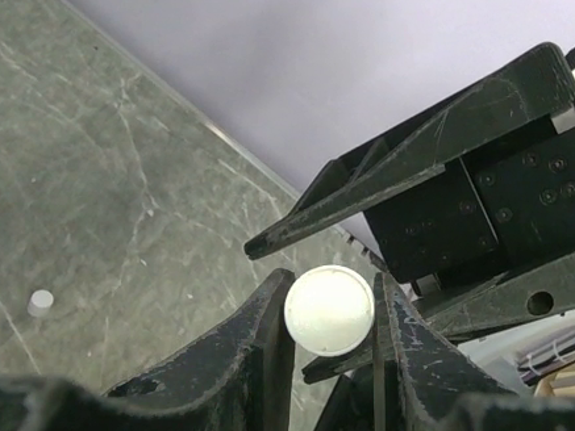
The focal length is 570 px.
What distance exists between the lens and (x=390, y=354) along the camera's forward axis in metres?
0.092

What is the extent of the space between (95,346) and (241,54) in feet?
1.536

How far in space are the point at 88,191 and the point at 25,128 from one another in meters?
0.108

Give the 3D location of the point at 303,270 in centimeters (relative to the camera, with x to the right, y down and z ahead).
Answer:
(2.6, 7.7, 81.2)

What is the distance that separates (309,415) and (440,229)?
518 millimetres

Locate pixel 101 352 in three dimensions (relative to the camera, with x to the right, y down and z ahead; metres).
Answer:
(-0.187, 0.141, 0.611)

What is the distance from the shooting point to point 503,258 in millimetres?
209

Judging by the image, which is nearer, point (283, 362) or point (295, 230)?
point (283, 362)

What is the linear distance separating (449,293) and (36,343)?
0.499 metres

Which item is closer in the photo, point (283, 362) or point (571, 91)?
point (283, 362)

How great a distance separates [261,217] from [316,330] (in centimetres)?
72.1

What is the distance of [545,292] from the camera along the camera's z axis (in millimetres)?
185

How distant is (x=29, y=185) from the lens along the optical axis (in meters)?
0.682

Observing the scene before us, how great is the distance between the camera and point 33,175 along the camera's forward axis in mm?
692

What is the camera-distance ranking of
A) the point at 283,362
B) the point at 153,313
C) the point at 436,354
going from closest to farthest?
1. the point at 436,354
2. the point at 283,362
3. the point at 153,313

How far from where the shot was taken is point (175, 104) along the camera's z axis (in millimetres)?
882

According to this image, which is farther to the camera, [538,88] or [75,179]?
[75,179]

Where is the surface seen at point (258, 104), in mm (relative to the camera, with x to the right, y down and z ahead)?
(-41, -173, 896)

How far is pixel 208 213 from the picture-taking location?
2.586 feet

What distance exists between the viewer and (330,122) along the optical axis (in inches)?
33.84

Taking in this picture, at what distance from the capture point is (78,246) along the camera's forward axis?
0.668 metres

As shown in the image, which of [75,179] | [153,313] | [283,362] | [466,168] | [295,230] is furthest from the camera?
[75,179]

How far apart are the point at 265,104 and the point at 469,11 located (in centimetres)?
34.0
